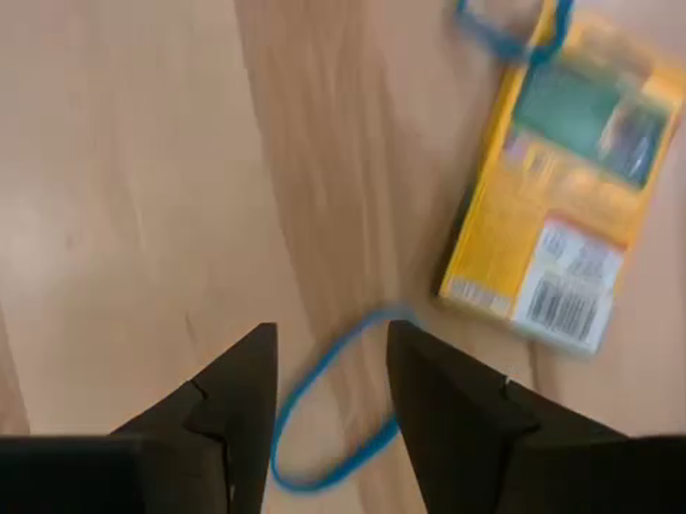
[INFO] fingertip aim correction toward the yellow pack at pixel (x=589, y=106): right by 9.3 centimeters, up by 5.2 centimeters
